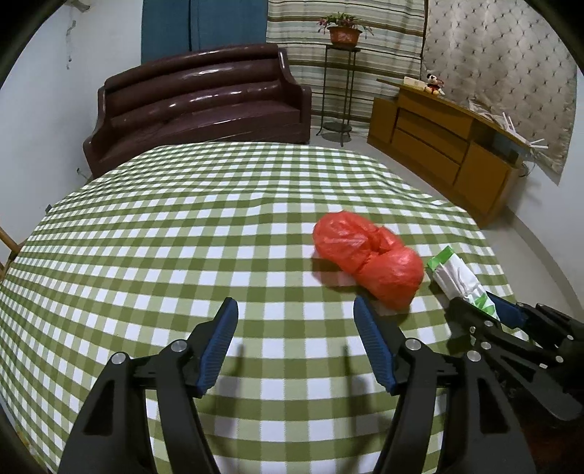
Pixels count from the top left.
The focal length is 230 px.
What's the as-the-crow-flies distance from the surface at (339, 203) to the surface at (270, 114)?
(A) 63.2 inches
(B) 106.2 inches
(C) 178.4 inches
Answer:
(A) 63.2 inches
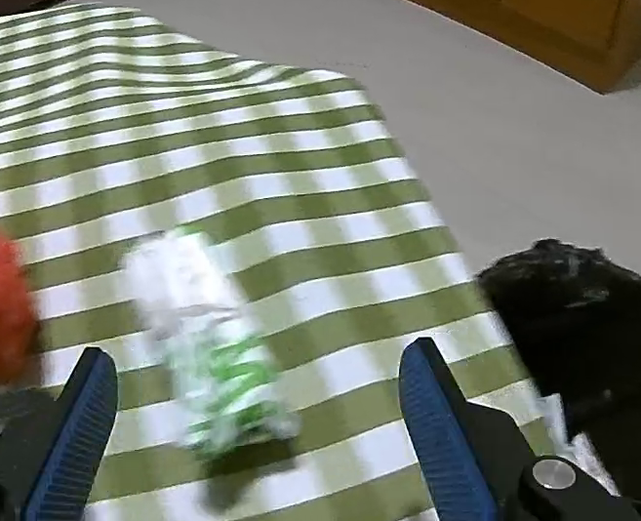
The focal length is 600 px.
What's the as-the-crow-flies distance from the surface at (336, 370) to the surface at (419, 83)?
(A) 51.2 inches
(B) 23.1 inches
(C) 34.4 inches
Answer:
(A) 51.2 inches
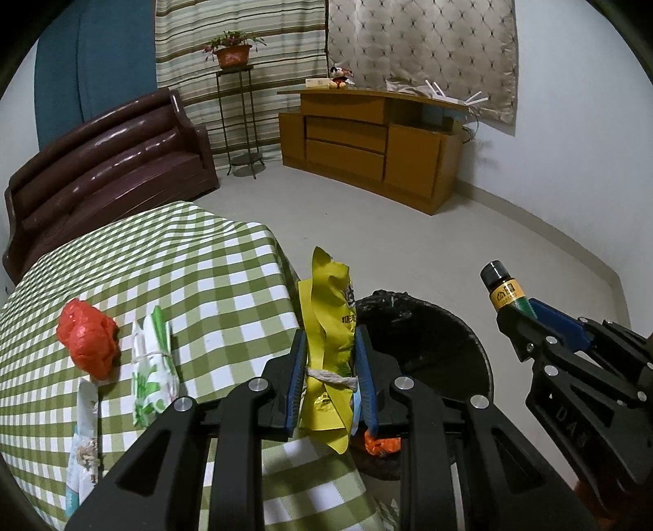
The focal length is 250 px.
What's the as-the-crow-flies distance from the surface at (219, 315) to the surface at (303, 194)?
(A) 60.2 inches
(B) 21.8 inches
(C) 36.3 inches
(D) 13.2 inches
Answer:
(A) 60.2 inches
